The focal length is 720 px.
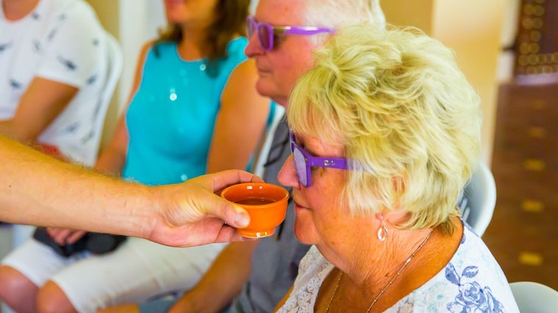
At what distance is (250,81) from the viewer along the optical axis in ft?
7.88

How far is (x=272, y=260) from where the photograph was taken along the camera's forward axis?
190 centimetres

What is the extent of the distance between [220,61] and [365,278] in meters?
1.34

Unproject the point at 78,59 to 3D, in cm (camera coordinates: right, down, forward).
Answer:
(-81, -39, 292)

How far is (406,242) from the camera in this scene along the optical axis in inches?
53.8

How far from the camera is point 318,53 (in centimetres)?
147

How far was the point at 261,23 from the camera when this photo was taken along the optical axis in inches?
82.2

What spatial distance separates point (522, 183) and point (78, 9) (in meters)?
3.53

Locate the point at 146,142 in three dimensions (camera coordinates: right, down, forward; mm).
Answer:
(-482, -52, 2615)

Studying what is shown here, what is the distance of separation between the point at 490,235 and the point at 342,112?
3.36 metres

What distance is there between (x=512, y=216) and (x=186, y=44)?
9.33 feet

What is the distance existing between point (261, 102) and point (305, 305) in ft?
3.23

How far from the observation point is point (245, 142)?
2330 mm

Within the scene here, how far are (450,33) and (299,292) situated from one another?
2.37 meters

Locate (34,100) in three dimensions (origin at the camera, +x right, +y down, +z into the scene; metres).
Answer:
(-0.96, -0.22, 2.83)

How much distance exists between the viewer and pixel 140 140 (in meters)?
2.64

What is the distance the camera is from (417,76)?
1302 mm

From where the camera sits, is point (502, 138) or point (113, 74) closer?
point (113, 74)

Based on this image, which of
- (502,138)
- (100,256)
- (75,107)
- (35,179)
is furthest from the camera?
(502,138)

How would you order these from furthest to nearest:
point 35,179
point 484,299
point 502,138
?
point 502,138 → point 35,179 → point 484,299

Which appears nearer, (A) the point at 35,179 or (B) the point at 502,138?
(A) the point at 35,179

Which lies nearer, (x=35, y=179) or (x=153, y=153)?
(x=35, y=179)

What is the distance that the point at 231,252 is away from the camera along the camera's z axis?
2.15 m
